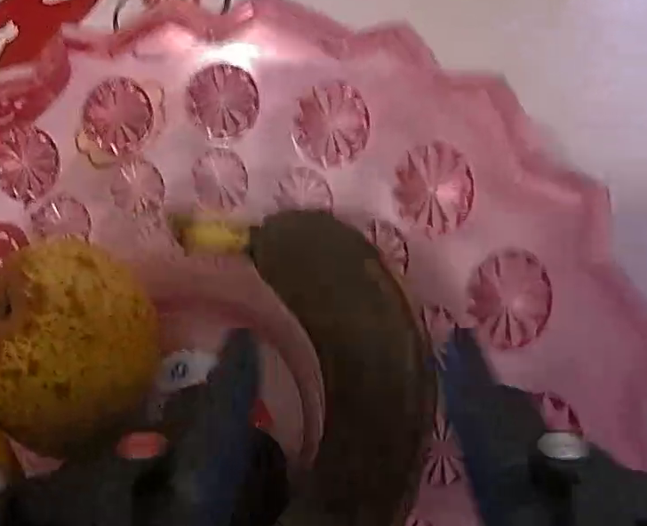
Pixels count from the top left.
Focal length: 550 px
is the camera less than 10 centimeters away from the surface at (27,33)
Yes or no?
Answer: no
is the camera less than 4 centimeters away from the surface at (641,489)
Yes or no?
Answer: no
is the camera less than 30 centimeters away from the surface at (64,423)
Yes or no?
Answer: yes
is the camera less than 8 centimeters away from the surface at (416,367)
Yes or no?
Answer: no
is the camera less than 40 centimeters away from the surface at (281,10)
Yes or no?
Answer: yes
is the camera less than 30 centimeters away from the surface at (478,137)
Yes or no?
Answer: yes
